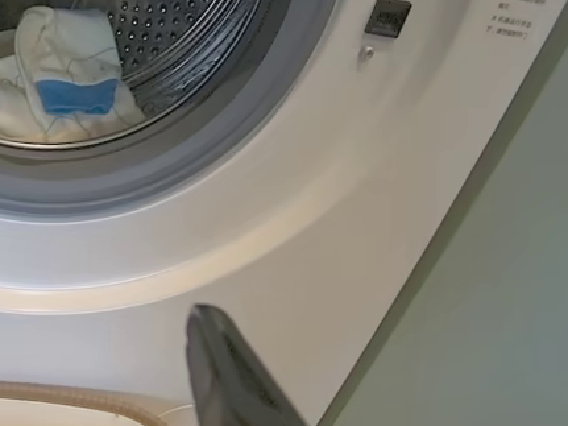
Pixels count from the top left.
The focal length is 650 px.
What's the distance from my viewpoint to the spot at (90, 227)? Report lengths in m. Its depth is about 0.446 m.
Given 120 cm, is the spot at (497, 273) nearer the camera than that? Yes
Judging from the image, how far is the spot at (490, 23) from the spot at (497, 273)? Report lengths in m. Somewhere around 0.209 m.
